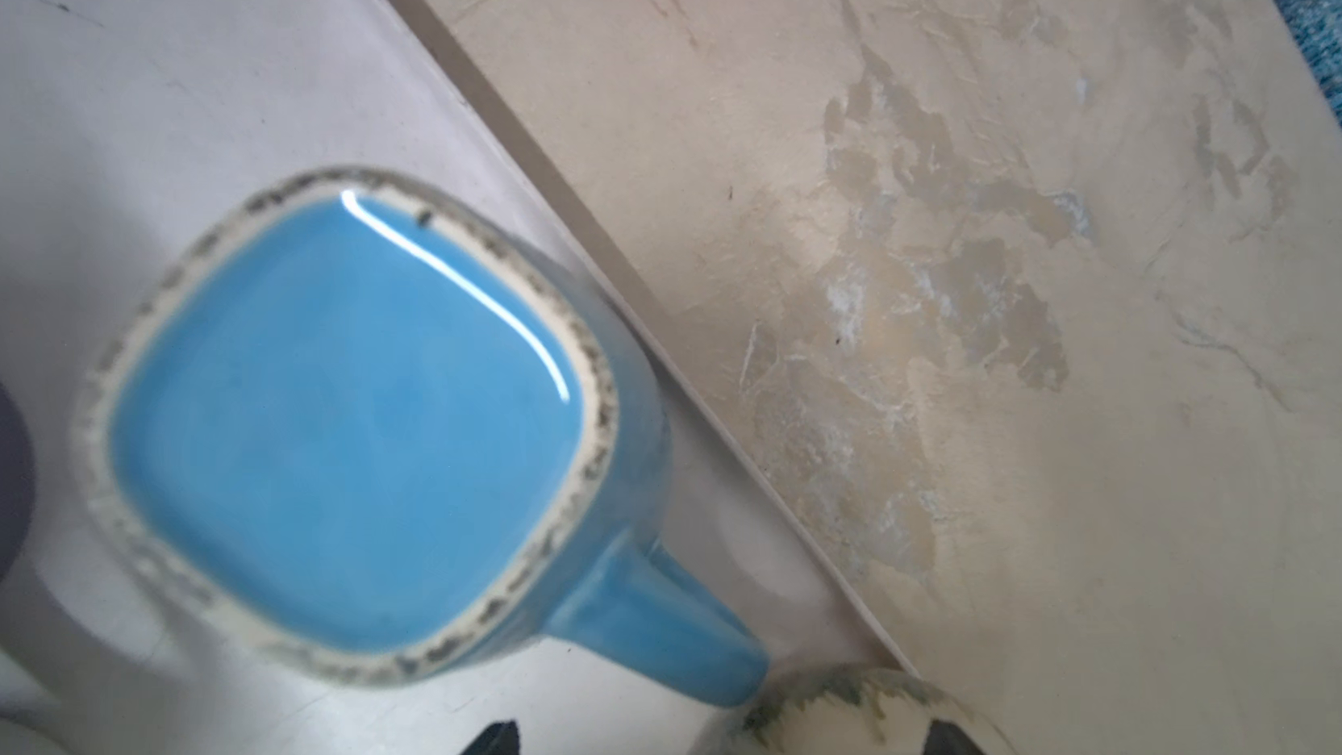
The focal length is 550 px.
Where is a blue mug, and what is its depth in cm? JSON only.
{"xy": [369, 427], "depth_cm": 6.1}
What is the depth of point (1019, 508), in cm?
19.7
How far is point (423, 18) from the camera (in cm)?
16.6
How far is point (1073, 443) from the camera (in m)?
0.203
